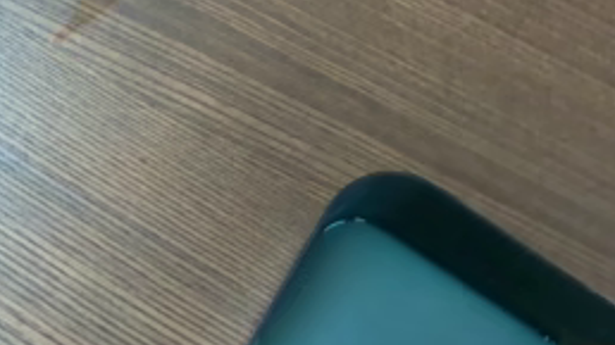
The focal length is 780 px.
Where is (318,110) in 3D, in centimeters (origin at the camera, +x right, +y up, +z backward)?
(0.3, 2.4, -29.6)

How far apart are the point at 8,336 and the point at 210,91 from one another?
0.112 meters

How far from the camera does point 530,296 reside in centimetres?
27.7

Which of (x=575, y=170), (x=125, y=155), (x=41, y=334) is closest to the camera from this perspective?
(x=41, y=334)

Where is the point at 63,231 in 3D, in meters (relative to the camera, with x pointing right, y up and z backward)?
(-0.084, -0.021, -0.259)

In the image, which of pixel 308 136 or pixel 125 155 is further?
pixel 308 136

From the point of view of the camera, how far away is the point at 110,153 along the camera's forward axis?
10.62 inches

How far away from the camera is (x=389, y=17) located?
31.5 cm

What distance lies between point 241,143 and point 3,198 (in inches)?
3.44

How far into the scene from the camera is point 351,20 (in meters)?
0.310

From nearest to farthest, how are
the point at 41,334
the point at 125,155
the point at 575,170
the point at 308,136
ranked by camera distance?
the point at 41,334
the point at 125,155
the point at 308,136
the point at 575,170

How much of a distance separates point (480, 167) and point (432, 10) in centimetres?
6.6

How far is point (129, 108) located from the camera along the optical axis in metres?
0.275

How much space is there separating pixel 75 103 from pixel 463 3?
162mm

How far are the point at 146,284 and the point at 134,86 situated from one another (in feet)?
0.235

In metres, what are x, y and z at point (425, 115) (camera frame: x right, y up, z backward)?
(0.043, 0.022, -0.309)

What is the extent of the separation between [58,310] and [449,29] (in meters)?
0.186

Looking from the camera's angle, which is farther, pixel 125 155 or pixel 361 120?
pixel 361 120

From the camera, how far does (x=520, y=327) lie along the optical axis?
294 millimetres

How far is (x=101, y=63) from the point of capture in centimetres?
27.6

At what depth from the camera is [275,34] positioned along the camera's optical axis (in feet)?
0.981

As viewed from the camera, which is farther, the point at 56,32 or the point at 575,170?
the point at 575,170

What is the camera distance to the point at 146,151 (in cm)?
27.4
